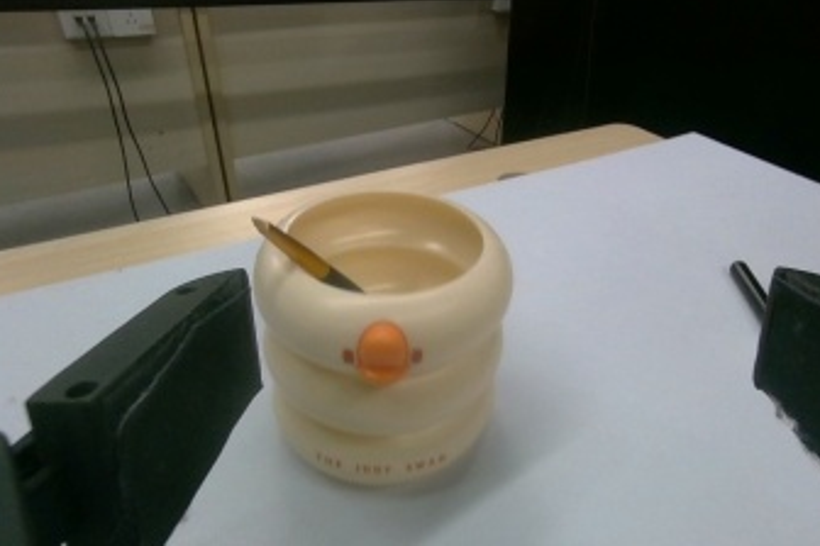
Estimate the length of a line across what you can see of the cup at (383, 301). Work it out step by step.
Physical size ≈ 12.4 cm
Endpoints: (383, 193), (383, 483)
Size in pixels = 483 - 193 = 290 px
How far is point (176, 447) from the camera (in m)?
0.067
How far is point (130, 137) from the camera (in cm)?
124.7
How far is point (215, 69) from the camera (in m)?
1.310
